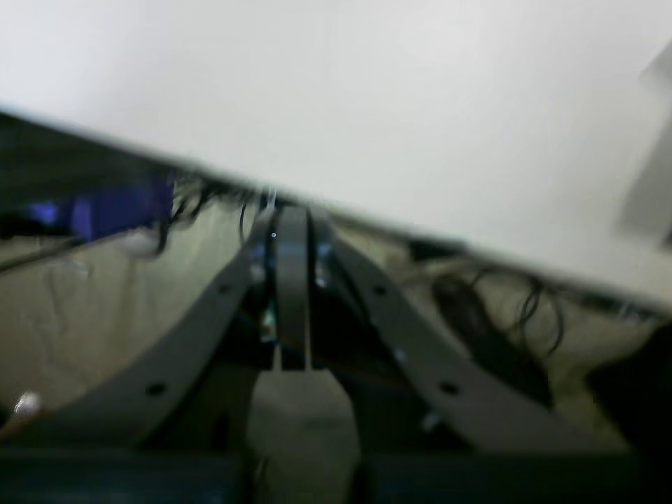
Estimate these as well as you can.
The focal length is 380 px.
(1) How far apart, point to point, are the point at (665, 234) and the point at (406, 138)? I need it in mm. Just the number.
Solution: 115
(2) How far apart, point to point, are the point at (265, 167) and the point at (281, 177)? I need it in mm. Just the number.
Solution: 10
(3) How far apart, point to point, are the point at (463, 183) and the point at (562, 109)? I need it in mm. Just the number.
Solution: 47
